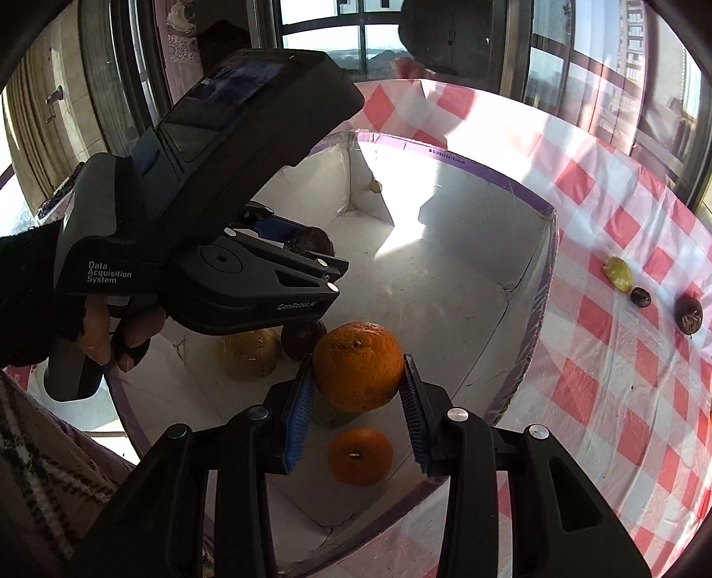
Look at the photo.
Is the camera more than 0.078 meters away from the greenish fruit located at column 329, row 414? Yes
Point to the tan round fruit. column 247, row 354
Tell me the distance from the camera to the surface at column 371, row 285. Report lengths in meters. 0.286 meters
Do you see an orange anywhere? Yes
